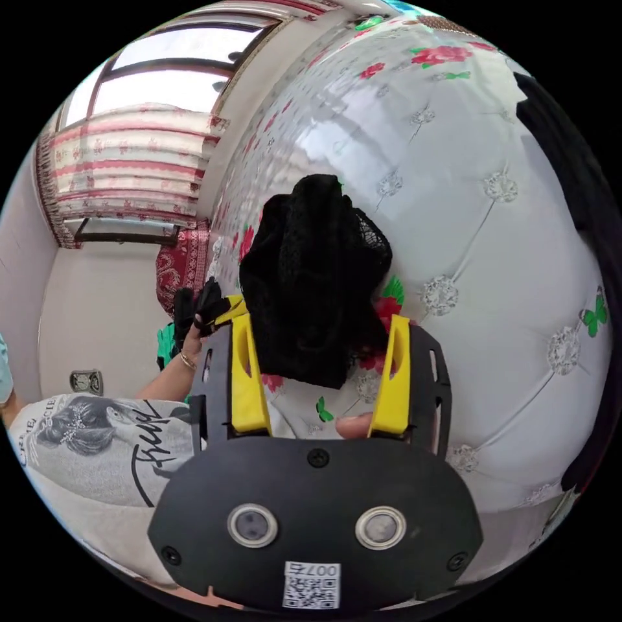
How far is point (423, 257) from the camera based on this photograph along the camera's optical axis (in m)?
0.155

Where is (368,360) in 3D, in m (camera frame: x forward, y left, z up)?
(0.204, -0.065, -0.048)

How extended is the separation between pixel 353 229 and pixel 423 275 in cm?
8.4

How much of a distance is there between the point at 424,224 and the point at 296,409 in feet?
1.118

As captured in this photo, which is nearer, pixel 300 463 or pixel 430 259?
pixel 300 463

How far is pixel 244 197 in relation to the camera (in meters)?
0.763

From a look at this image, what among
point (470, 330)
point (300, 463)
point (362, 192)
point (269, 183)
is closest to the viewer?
point (300, 463)

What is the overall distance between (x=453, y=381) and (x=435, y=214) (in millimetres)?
161

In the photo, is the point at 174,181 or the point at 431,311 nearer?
the point at 431,311

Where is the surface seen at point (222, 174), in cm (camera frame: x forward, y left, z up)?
(149.4, 100.1, 160.0)

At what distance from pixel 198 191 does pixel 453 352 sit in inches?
99.66

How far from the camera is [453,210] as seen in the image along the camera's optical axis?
0.411 ft

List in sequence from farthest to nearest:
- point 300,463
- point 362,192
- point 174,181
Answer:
point 174,181, point 362,192, point 300,463

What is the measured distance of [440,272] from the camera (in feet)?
0.463

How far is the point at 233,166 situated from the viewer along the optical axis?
1.346 m

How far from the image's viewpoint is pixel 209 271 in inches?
50.31

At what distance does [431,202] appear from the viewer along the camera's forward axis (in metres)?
0.143

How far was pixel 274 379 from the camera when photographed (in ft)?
1.276

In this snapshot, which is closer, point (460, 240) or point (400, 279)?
point (460, 240)

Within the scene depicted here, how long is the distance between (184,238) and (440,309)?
105.71 inches

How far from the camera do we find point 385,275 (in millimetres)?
190

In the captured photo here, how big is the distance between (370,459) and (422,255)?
179 mm

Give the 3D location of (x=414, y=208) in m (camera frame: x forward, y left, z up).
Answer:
(0.158, -0.110, 0.119)
